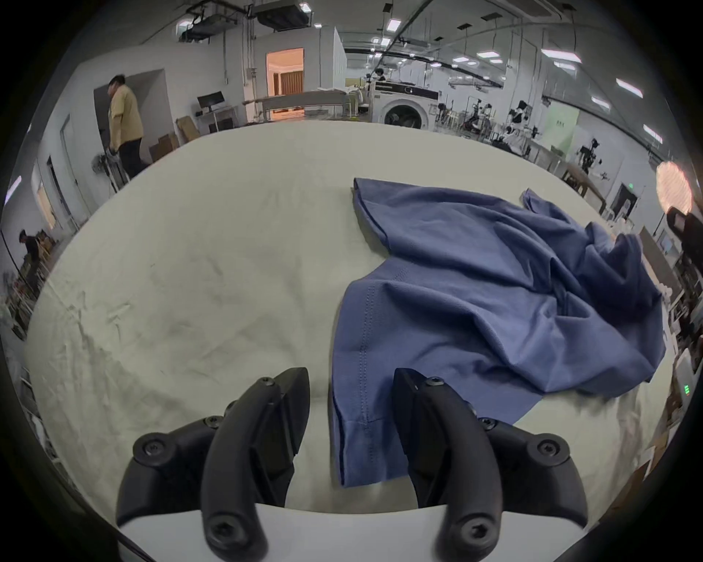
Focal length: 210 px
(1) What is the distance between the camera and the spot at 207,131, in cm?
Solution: 354.4 cm
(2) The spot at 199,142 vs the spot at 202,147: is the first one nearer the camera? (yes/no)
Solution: no
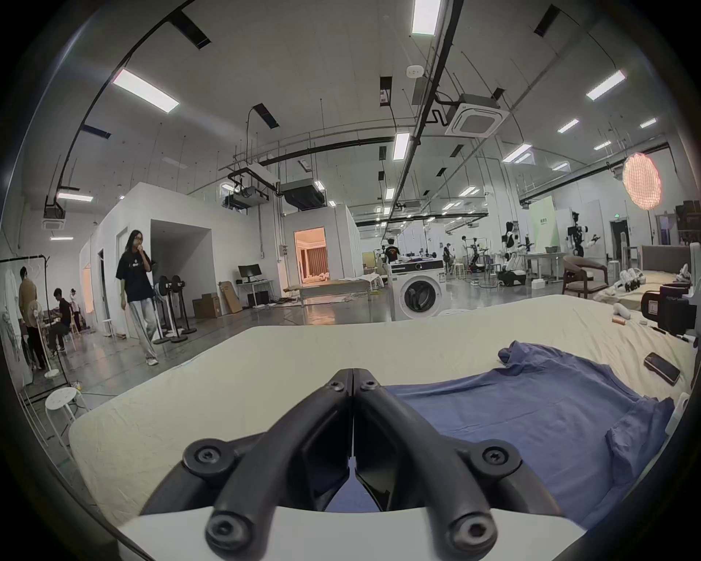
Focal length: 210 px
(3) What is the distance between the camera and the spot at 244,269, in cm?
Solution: 542.7 cm
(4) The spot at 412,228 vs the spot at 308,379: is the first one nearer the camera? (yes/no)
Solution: no
